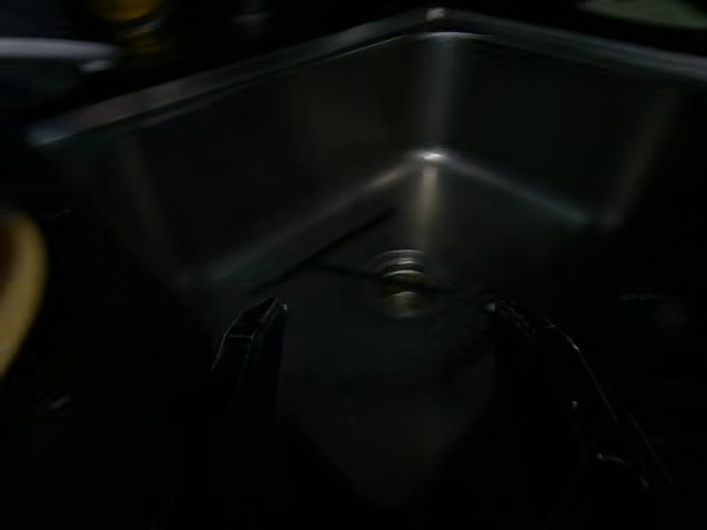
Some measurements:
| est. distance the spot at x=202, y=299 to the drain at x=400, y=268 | 22.2 cm |
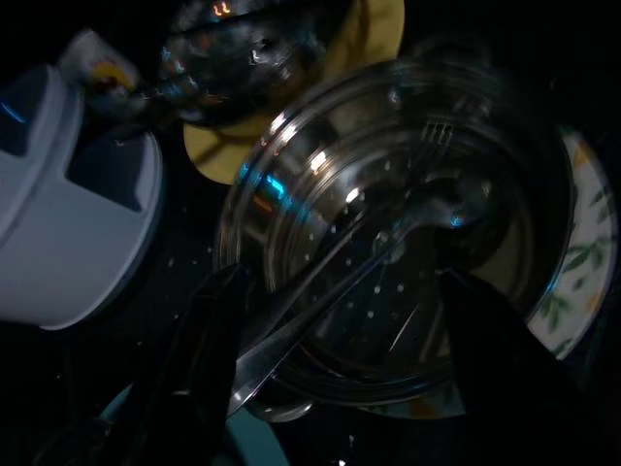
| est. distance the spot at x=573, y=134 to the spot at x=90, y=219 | 34.2 cm |
